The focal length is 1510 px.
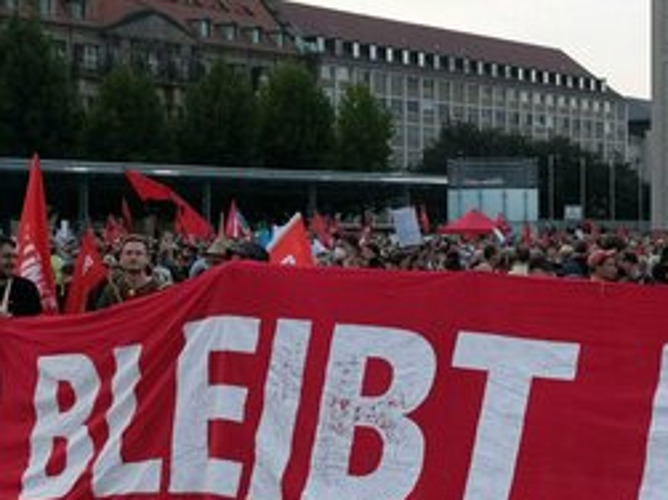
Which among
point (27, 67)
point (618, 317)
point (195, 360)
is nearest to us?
point (618, 317)

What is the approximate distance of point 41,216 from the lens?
1076 centimetres

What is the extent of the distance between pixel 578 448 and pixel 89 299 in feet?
15.0

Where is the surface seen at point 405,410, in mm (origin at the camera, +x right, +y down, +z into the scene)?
(358, 798, 7483)

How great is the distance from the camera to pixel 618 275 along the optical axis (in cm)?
1458

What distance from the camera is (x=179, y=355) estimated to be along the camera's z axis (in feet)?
27.3

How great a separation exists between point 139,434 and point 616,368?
2794mm

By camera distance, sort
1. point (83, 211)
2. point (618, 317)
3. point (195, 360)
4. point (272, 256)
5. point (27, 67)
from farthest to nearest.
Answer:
1. point (27, 67)
2. point (83, 211)
3. point (272, 256)
4. point (195, 360)
5. point (618, 317)

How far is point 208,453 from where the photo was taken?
8.08 meters

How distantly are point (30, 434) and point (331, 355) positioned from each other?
2092 millimetres

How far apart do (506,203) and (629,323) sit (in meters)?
45.7

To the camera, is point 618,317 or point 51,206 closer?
point 618,317

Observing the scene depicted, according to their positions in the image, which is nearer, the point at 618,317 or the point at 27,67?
the point at 618,317

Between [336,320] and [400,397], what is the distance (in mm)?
596

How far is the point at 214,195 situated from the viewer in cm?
7684

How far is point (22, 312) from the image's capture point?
10542mm

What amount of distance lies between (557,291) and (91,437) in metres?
2.90

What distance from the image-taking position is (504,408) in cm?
718

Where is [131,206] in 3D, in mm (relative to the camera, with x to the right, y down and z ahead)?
(-10608, -2324, 80668)

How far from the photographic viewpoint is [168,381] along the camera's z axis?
27.3 ft

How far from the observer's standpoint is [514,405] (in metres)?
7.16

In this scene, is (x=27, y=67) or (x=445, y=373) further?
(x=27, y=67)

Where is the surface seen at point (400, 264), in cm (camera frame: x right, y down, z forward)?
(91, 20, 2056)
